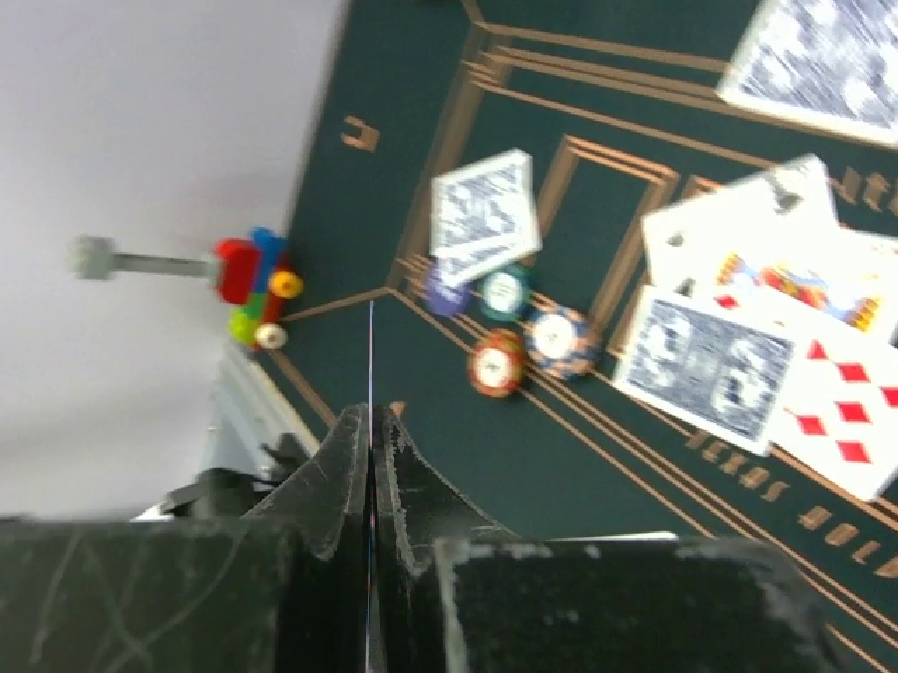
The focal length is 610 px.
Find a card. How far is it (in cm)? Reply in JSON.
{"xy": [706, 363], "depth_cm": 32.0}
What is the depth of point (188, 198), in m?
0.68
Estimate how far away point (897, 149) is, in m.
0.26
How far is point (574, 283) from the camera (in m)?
0.39
